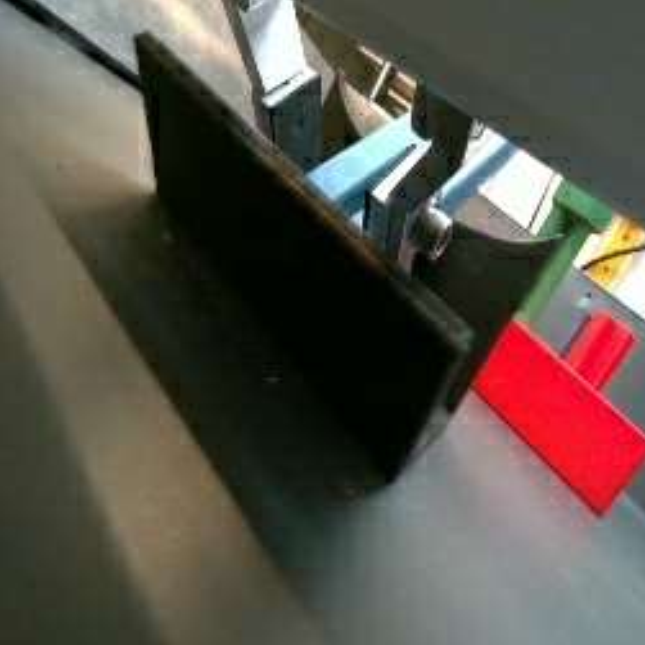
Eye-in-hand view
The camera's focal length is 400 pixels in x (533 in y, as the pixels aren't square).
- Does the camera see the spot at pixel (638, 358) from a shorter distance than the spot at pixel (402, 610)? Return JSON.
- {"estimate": false}
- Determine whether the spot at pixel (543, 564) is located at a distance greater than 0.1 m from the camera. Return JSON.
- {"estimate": true}
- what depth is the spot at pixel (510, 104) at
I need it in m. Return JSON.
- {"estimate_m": 0.063}
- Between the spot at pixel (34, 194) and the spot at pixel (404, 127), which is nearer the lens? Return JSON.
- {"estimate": "spot at pixel (34, 194)"}
